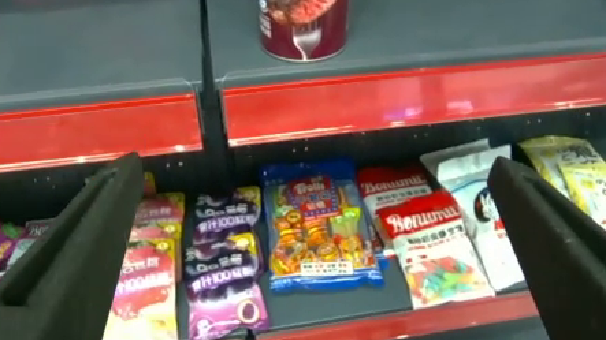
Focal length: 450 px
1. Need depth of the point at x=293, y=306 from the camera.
0.620 m.
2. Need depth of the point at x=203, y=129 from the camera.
0.315 m.
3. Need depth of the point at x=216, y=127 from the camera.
0.327 m.
